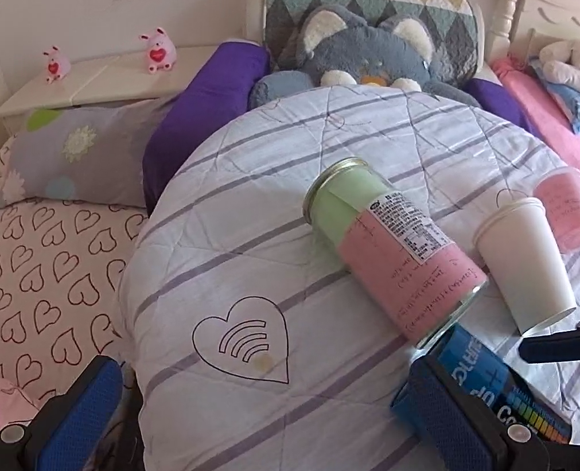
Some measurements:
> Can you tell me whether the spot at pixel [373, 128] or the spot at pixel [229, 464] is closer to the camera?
spot at pixel [229, 464]
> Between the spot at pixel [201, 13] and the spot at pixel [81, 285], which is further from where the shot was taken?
spot at pixel [201, 13]
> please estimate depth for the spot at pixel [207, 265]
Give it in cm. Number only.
26.7
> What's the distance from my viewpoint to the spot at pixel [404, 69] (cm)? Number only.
84.6
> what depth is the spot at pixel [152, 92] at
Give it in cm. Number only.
98.7
